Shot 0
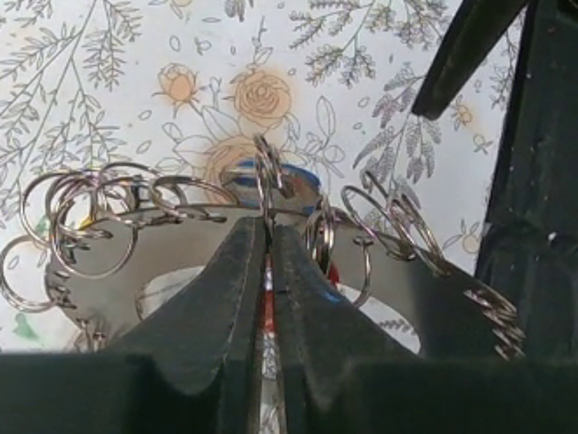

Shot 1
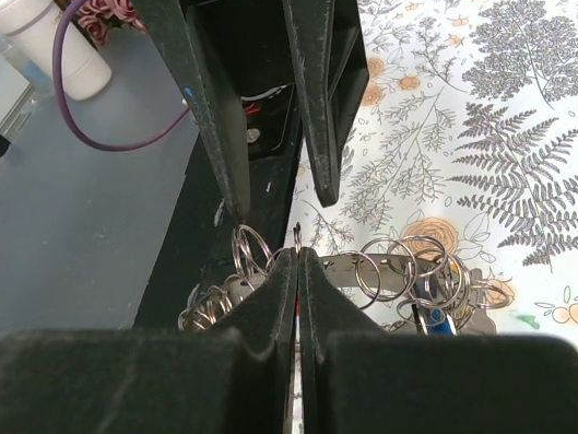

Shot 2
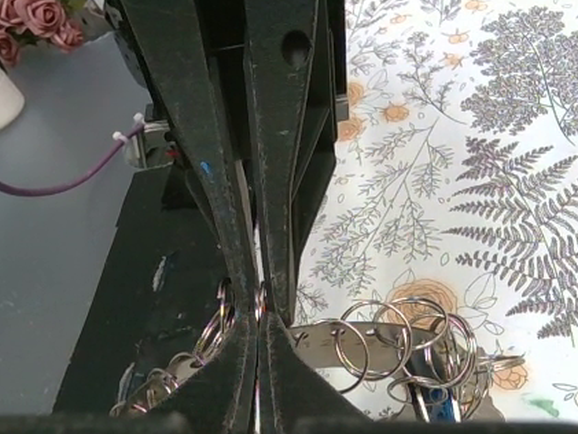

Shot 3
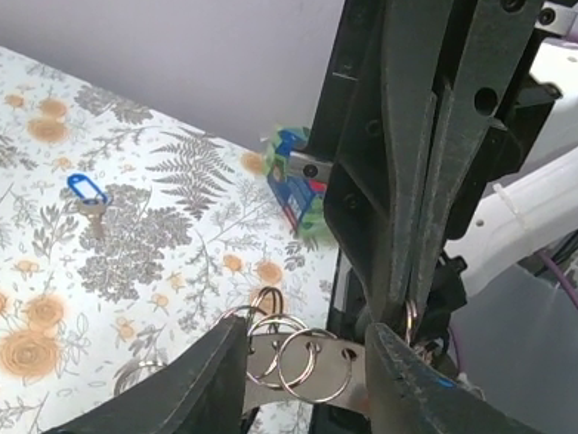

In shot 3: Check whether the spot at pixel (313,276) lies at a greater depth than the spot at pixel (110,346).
yes
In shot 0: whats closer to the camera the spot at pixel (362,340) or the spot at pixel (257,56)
the spot at pixel (362,340)
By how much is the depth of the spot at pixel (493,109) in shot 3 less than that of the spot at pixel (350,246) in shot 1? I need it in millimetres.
133 mm
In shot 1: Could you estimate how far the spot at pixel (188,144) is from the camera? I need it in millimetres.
approx. 484 mm
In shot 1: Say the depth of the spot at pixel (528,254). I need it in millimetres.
approx. 266 mm
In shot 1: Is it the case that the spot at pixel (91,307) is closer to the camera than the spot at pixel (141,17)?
no
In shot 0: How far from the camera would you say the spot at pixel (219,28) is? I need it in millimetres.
approx. 321 mm
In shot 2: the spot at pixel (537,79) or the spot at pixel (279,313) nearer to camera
the spot at pixel (279,313)
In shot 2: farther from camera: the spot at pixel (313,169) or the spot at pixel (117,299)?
the spot at pixel (117,299)
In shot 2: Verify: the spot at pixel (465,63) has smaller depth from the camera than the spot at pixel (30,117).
yes
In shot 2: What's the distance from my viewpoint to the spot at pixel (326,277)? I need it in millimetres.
approx. 341 mm
